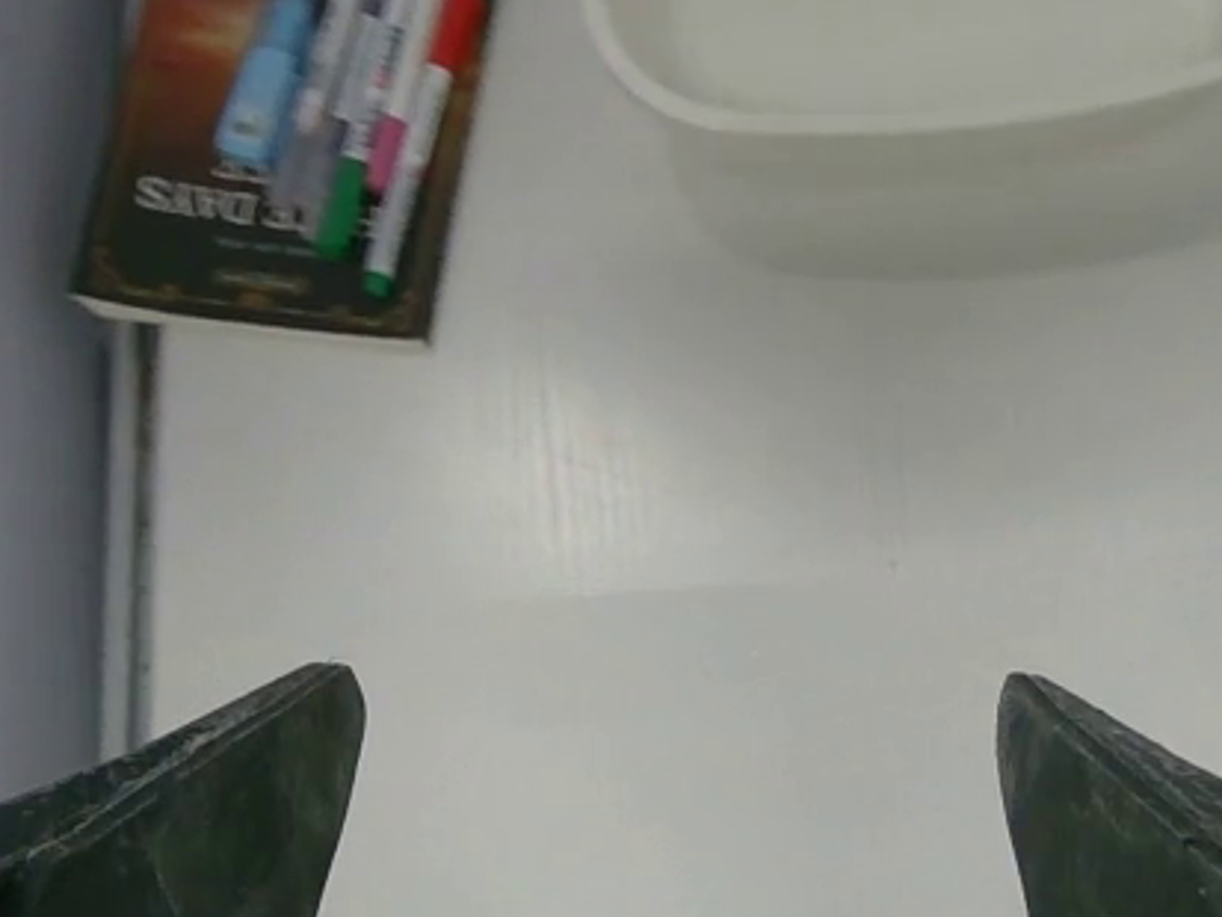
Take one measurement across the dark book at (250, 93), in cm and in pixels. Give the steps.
Actual size ≈ 14.5 cm
Edge pixels: (130, 70), (466, 137)
Size in pixels = sqrt((466 - 130)^2 + (137 - 70)^2) = 343 px
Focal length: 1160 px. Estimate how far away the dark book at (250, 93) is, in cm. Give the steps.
Depth = focal length * actual size / size in pixels = 1160 * 14.5 / 343 = 49.0 cm
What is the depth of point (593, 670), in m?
0.448
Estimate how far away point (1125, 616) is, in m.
0.438
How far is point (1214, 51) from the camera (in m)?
0.476
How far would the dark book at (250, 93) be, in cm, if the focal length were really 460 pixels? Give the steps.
Depth = focal length * actual size / size in pixels = 460 * 14.5 / 343 = 19.4 cm
